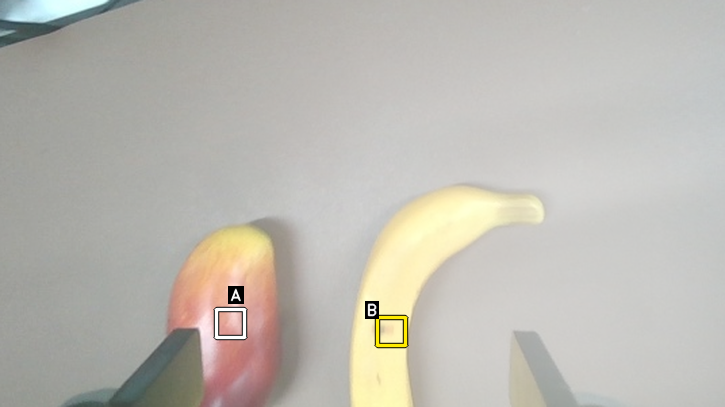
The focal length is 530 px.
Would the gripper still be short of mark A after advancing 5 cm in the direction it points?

Yes.

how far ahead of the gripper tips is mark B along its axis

11.2 cm.

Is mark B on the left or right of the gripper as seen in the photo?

Right.

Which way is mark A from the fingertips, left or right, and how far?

7.5 cm to the left.

